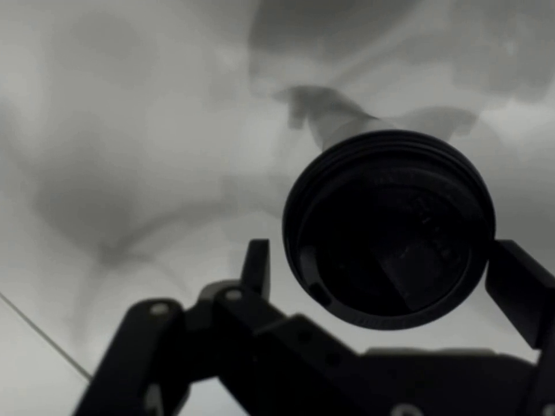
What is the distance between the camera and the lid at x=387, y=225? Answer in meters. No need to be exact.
0.15m
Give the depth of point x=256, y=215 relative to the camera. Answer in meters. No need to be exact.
0.26m
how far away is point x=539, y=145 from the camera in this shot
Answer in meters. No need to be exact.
0.23m
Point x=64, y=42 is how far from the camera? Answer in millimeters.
231mm
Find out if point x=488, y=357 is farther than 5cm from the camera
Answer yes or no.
Yes
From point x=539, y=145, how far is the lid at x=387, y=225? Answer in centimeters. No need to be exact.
14cm
